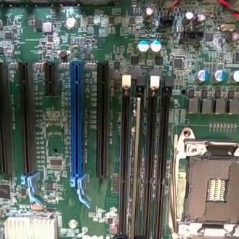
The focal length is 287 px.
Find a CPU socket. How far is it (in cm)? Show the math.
Pixel: (217, 189)
Edge pixels: (218, 236), (222, 141)
Apparent size = sqrt((222 - 218)^2 + (236 - 141)^2) = 95 px
Physical size ≈ 8.1 cm
Distance = focal length * physical size / apparent size = 287 * 8.1 / 95 = 24.5 cm
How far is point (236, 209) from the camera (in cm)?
23.8
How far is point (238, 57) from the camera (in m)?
0.21
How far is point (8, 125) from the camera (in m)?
0.23
